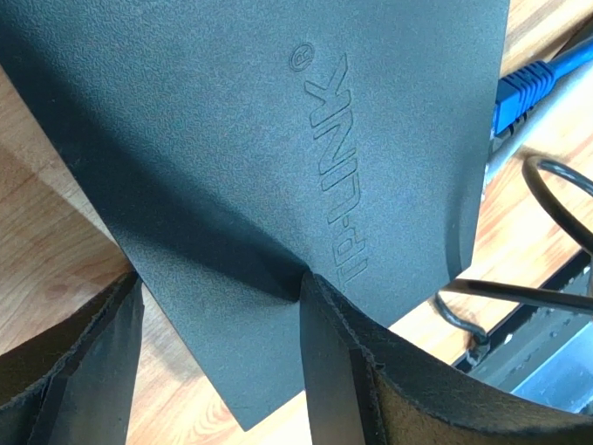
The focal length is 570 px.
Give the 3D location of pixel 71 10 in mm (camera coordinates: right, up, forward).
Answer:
(-31, 29, 73)

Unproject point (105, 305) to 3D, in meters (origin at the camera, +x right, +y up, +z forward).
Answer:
(-0.039, -0.017, 0.112)

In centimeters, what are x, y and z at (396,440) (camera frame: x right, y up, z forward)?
(1.1, -2.5, 6.8)

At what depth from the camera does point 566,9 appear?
19.6cm

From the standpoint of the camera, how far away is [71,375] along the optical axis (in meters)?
0.078

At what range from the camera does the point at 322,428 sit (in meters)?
0.114

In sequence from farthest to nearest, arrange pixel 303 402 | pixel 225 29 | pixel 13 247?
pixel 303 402, pixel 13 247, pixel 225 29

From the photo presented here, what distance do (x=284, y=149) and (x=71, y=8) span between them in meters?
0.053

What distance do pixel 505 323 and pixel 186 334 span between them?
0.305 metres

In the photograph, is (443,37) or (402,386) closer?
(402,386)

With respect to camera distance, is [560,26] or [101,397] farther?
[560,26]

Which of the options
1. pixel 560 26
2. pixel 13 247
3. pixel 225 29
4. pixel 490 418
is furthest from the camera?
pixel 560 26

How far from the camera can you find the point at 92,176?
9.2 cm

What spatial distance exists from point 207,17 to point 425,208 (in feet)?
0.322

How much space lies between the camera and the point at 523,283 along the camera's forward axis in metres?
0.355

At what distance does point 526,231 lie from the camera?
0.303 meters

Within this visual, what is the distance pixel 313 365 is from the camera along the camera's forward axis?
0.124 m

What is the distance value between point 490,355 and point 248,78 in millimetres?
351

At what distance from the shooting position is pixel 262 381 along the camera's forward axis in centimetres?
17.2

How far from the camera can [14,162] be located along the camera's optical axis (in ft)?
0.345

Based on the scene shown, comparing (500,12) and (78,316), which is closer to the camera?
(78,316)

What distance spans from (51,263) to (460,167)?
11.2 cm

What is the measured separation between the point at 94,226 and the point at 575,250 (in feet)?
1.090
